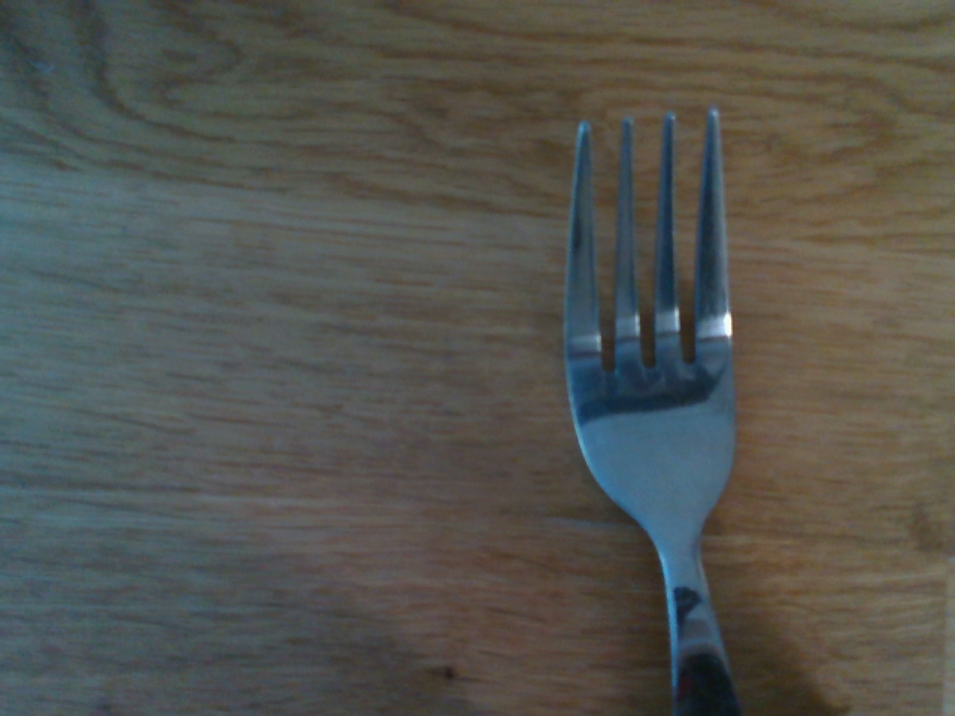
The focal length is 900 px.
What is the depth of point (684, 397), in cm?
15.0
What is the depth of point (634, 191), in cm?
15.7
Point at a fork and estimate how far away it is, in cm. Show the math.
Location: (654, 425)
Edges: (574, 419), (733, 412)
Size in pixels = √((733 − 574)² + (419 − 412)²) = 159 px
Physical size ≈ 2.6 cm
Depth = focal length × physical size ÷ size in pixels = 900 × 2.6 ÷ 159 = 14.7 cm
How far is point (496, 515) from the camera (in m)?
0.151
